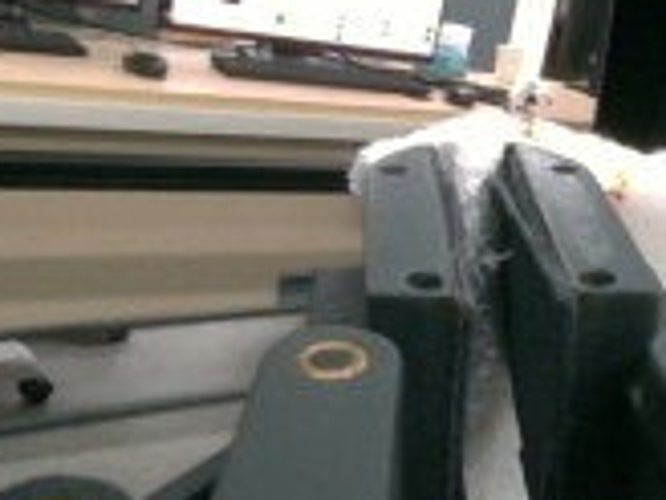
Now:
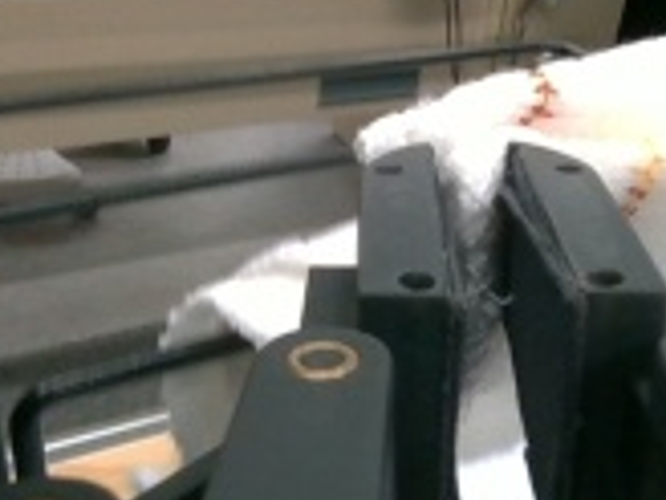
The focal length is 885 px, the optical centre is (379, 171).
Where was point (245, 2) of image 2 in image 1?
[211, 201]
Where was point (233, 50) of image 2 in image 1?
[195, 246]
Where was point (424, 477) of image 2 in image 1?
on the gripper
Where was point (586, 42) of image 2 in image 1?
hidden
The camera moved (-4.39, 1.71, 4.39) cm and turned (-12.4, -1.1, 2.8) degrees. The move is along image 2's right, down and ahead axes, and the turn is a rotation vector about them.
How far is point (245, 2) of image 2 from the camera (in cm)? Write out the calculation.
Match in image 1: (211, 201)
Lens distortion: small
Without the rotation = (211, 201) rotated by (12.4, 1.1, -2.8) degrees = (223, 16)
Parallax in x = 223 - 245 = -22 px
Pixels from centre = 223 - 379 = -156 px
Depth = (focal length * move right - pixels from centre * move ahead) / parallax = (885 * (-4.39) - (-156) * 4.39) / (-22) = (-3885.15 - (-684.84)) / (-22) = -3200.31 / (-22) = 145.5 cm
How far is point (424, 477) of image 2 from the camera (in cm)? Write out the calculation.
Match in image 1: it moves with the camera, so can't triangulate
Depth ~ 8.1 cm
